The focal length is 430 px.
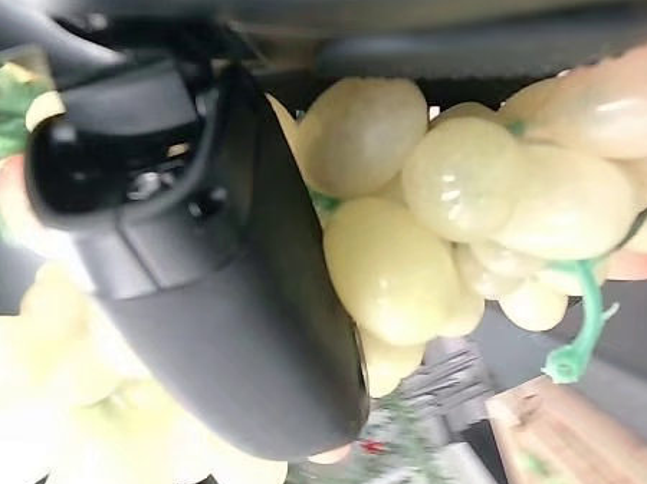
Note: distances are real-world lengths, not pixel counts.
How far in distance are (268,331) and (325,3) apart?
0.045m

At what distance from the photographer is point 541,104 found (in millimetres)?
82

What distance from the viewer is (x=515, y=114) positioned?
8.8cm

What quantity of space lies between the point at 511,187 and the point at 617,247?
0.038 m

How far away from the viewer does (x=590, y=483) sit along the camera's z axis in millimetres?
631

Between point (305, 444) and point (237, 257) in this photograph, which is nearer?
point (237, 257)

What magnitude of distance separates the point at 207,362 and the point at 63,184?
0.106 feet

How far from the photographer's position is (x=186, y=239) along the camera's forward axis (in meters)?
0.053

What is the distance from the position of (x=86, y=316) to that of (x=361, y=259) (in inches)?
2.46

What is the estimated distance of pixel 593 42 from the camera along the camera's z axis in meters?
0.048

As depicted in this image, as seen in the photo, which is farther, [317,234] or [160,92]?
[317,234]

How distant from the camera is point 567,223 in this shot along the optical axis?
3.14 inches

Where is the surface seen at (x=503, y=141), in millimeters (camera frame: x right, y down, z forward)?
(33, -18, 77)

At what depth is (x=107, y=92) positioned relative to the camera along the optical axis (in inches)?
2.01

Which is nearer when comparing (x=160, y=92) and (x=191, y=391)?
(x=160, y=92)

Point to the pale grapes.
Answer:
(460,188)

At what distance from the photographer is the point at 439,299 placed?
8.2 centimetres

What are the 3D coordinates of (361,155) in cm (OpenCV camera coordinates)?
(0.7, -1.7, 8.5)
